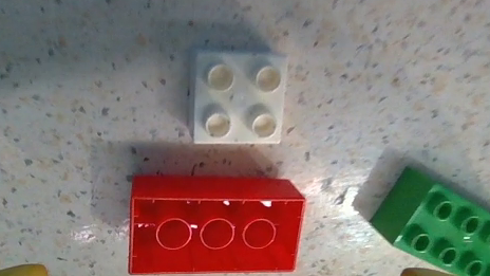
Tell me how wide the white lego located at x=238, y=96 is. Measure in centimeters. Leave out the unit. 3
Let me check the distance from the white lego located at x=238, y=96 to the upturned red lego located at x=217, y=224. Measure in centimeters. Leave out the unit. 5
